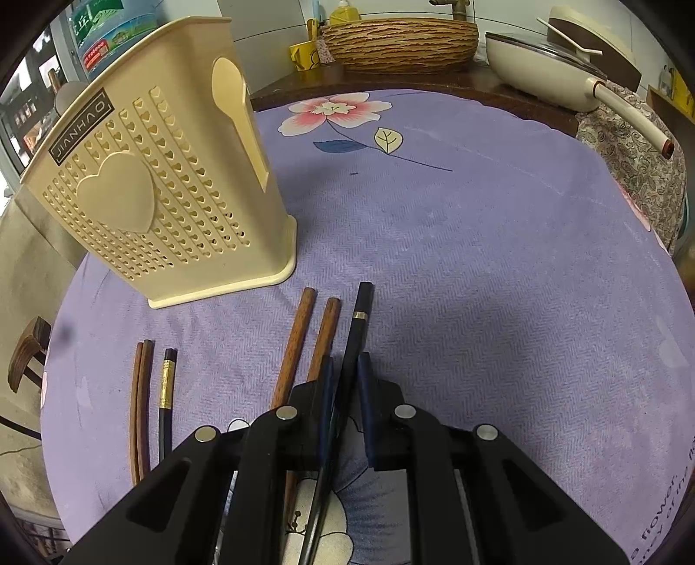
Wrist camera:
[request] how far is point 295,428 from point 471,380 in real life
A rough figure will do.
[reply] 9 centimeters
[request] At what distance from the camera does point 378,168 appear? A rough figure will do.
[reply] 21 centimeters
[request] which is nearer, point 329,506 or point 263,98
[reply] point 329,506
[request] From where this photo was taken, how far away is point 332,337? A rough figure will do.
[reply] 14 centimeters
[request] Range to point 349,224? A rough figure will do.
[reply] 18 centimeters
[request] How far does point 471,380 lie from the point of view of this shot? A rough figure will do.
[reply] 11 centimeters
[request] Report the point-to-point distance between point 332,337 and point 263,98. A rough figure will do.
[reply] 66 centimeters
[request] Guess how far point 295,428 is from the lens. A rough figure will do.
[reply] 7 centimeters
